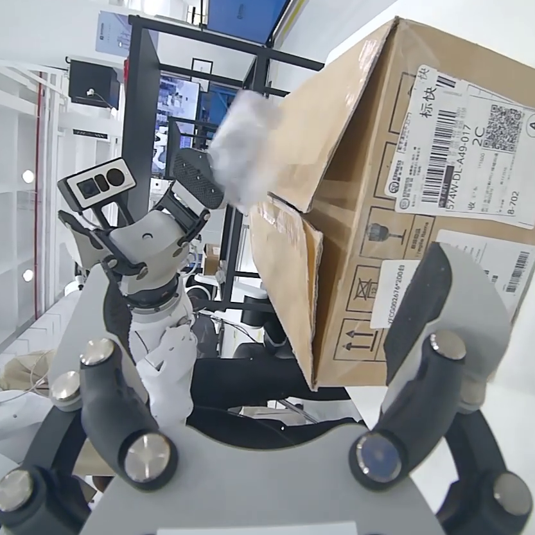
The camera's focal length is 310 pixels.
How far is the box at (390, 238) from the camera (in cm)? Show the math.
Real size: about 23.6 cm
Endpoints: (341, 385), (458, 37)
Size in pixels = sqrt((458 - 341)^2 + (385 - 37)^2) = 367 px
Distance = focal length * real size / size in pixels = 310 * 23.6 / 367 = 19.9 cm
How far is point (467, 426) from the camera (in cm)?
7.6
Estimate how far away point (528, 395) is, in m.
0.224
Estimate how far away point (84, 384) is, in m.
0.070
